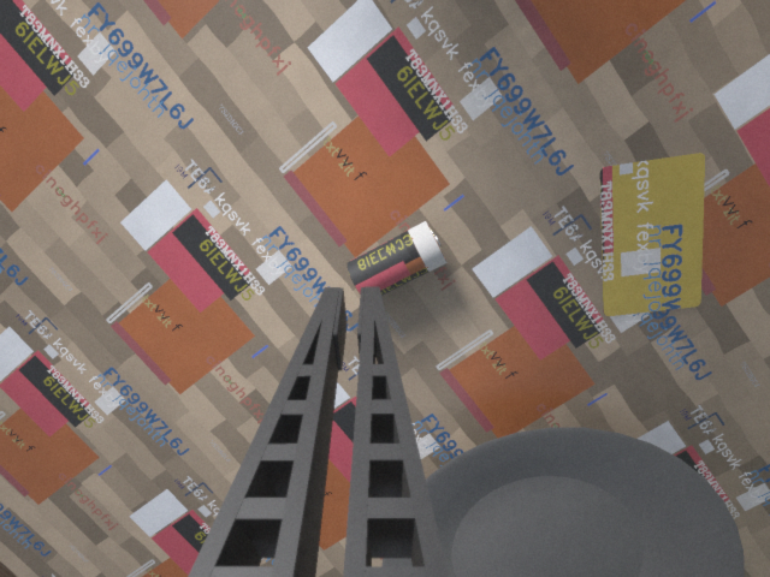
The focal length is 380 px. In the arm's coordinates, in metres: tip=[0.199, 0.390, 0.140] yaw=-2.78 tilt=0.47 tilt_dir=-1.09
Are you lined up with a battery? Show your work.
Battery: pixel (397, 260)
Where the gripper would land: (379, 258)
Offset right in the image ≈ 0.009 m
Offset up in the image ≈ 0.000 m
Image right, in the arm's axes = (cos(yaw), sin(yaw)) = (cos(-2.78), sin(-2.78)) = (-0.935, -0.354)
Image up, in the arm's axes = (-sin(yaw), cos(yaw)) = (0.354, -0.935)
Move = offset right × image right + offset up × image up = 0.009 × (-0.935, -0.354) + 0.000 × (0.354, -0.935) = (-0.008, -0.003) m
New position = tip + move = (0.199, 0.390) + (-0.008, -0.003) = (0.191, 0.387) m
Length of the move = √((-0.008)² + (-0.003)²) = 0.009 m
Lined up (within 0.02 m)? 0.009 < 0.02, so yes
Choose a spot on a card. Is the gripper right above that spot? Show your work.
Card: pixel (652, 235)
Where the gripper would land: (379, 258)
Offset right in the image ≈ 0.153 m
Offset up in the image ≈ 0.011 m
Image right, in the arm's axes = (cos(yaw), sin(yaw)) = (cos(-2.78), sin(-2.78)) = (-0.935, -0.354)
Image up, in the arm's axes = (-sin(yaw), cos(yaw)) = (0.354, -0.935)
Move = offset right × image right + offset up × image up = 0.153 × (-0.935, -0.354) + 0.011 × (0.354, -0.935) = (-0.139, -0.064) m
New position = tip + move = (0.199, 0.390) + (-0.139, -0.064) = (0.060, 0.326) m
Length of the move = √((-0.139)² + (-0.064)²) = 0.153 m
Lined up (within 0.02 m)? 0.153 ≥ 0.02, so no
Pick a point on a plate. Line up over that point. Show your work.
Plate: pixel (579, 510)
Where the gripper would land: (379, 258)
Offset right in the image ≈ 0.129 m
Offset up in the image ≈ -0.170 m
Image right, in the arm's axes = (cos(yaw), sin(yaw)) = (cos(-2.78), sin(-2.78)) = (-0.935, -0.354)
Image up, in the arm's axes = (-sin(yaw), cos(yaw)) = (0.354, -0.935)
Move = offset right × image right + offset up × image up = 0.129 × (-0.935, -0.354) + (-0.170) × (0.354, -0.935) = (-0.181, 0.113) m
New position = tip + move = (0.199, 0.390) + (-0.181, 0.113) = (0.018, 0.503) m
Length of the move = √((-0.181)² + 0.113²) = 0.213 m
Lined up before moving (within 0.02 m)? 0.213 ≥ 0.02, so no
